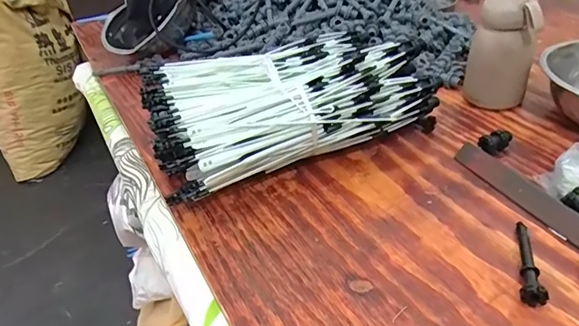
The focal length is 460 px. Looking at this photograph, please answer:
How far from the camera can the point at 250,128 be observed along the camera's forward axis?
1.650 feet

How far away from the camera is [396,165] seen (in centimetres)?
56.4

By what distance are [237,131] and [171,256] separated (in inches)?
6.12

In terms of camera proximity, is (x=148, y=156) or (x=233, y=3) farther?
(x=233, y=3)

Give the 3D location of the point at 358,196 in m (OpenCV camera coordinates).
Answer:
(0.079, 0.039, 0.526)

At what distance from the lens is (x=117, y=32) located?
3.151ft

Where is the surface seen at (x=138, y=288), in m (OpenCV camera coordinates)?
(-0.305, 0.254, 0.926)

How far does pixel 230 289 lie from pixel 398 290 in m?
0.16

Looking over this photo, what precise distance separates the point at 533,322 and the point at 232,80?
0.43 m

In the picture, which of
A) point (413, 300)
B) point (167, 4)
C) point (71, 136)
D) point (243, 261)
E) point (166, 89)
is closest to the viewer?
point (413, 300)

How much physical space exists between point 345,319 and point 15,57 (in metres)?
2.13

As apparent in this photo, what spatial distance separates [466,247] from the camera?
451 mm

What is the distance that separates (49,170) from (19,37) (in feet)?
2.03

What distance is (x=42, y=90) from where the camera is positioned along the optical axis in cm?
207.3

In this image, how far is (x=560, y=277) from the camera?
41.3cm

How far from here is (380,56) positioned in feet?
1.81

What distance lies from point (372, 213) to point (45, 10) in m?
2.06

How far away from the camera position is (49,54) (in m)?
2.08

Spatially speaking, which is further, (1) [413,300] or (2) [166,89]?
(2) [166,89]

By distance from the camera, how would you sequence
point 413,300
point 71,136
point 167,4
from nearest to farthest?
point 413,300
point 167,4
point 71,136

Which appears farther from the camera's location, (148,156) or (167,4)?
(167,4)

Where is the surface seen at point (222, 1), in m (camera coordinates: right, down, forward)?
(-0.147, -0.354, 1.008)

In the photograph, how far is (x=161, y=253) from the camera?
51.7 cm
